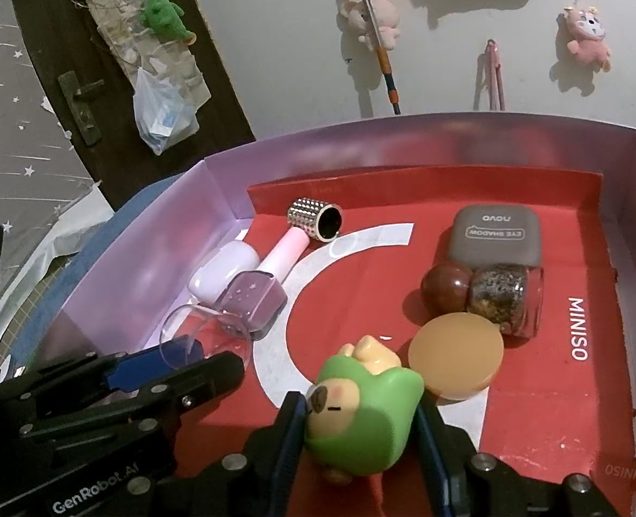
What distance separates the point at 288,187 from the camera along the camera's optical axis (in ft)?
0.805

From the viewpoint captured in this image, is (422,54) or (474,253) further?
(422,54)

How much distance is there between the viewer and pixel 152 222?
0.228m

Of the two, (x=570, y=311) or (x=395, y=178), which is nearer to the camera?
(x=570, y=311)

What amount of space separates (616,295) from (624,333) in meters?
0.023

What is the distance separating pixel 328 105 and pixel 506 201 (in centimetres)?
128.2

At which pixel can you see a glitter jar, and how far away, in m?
(499, 295), 0.117 m

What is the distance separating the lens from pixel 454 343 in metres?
0.115

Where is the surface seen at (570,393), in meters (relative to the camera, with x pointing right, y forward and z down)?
(0.097, 0.092, 0.049)

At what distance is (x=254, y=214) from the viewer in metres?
0.287

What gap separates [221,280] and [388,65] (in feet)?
3.525

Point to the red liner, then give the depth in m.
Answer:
(544, 416), 0.092 m

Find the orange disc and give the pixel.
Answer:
[455,363]

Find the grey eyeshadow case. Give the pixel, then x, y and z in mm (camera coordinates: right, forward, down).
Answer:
(497, 238), at (84, 141, -12)

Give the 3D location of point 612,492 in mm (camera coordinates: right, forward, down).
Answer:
(99, 56, 75)

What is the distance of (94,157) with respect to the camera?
0.769m

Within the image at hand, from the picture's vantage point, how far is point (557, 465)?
75 mm

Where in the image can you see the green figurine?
[362, 421]

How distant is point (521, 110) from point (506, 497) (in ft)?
4.451

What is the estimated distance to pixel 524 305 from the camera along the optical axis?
10.9cm

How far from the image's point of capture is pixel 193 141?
1145mm

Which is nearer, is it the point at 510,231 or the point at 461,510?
the point at 461,510
